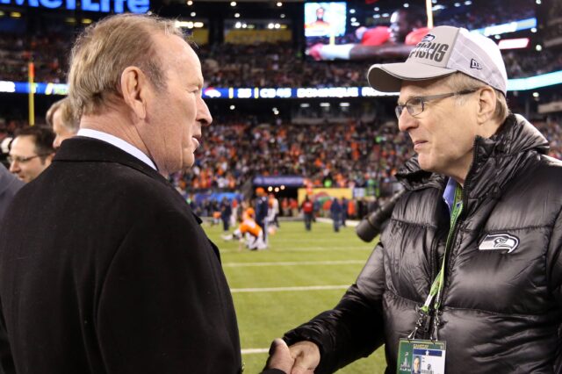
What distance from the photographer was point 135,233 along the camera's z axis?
53.6 inches

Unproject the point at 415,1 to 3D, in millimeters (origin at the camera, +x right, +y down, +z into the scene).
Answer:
(10532, -14512, 48844)

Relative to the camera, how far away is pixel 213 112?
49969 millimetres

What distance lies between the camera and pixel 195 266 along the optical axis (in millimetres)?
1397

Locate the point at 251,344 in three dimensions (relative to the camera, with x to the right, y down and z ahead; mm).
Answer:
(-334, 1790, 7098)

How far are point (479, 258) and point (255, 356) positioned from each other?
4825mm

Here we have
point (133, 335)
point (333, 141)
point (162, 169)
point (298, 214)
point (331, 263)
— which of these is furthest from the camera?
point (333, 141)

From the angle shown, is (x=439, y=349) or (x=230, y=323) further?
(x=439, y=349)

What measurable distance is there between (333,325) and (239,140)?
44.4 meters

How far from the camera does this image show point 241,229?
56.5ft

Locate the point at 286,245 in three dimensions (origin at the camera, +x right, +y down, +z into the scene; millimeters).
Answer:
(175, 1794, 19203)

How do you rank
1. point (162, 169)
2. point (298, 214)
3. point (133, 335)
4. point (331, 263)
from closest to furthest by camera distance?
1. point (133, 335)
2. point (162, 169)
3. point (331, 263)
4. point (298, 214)

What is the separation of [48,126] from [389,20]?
45643 mm

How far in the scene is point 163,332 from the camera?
1357 mm

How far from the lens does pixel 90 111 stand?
1.67 metres

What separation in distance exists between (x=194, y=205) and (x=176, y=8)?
67.8ft

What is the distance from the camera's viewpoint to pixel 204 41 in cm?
5297

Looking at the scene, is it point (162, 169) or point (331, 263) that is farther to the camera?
point (331, 263)

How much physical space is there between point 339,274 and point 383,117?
37853 mm

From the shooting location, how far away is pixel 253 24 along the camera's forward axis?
172ft

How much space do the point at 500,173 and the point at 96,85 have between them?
54.4 inches

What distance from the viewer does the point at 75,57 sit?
5.74 feet

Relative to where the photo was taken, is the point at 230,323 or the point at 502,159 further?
the point at 502,159
